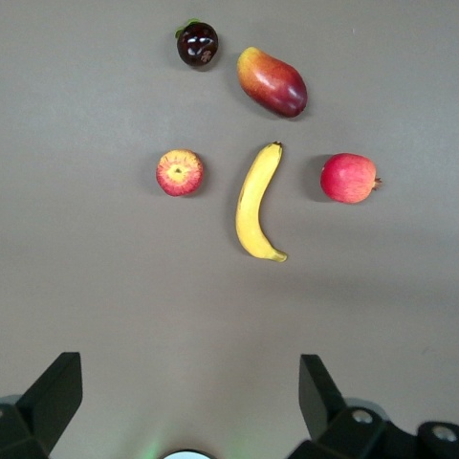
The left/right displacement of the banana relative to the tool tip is 70 mm right.
